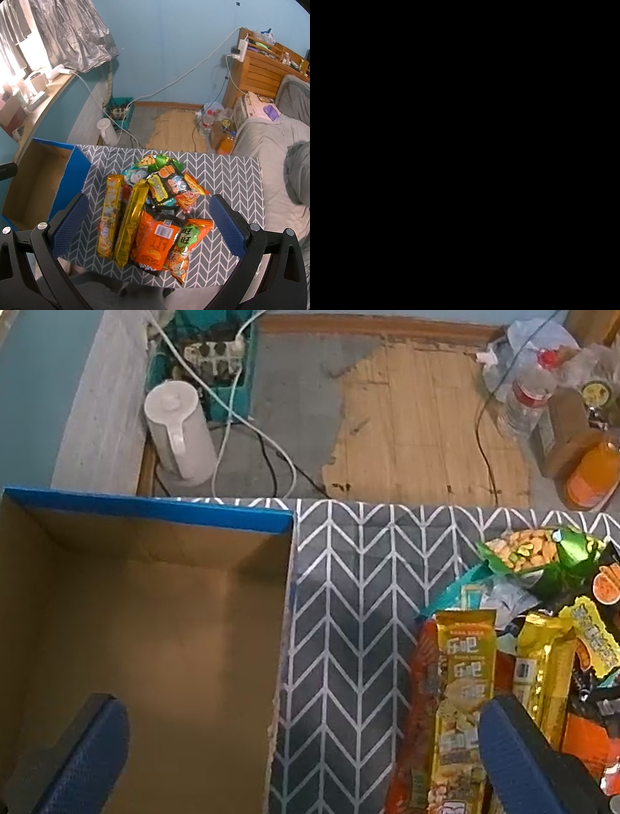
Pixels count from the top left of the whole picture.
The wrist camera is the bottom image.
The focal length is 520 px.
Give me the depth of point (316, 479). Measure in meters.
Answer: Roughly 1.262 m.
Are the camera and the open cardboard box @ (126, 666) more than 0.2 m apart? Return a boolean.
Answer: True
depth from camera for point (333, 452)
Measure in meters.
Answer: Roughly 1.291 m.
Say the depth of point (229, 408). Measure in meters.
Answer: Roughly 1.199 m.
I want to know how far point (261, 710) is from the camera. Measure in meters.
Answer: Roughly 0.382 m.
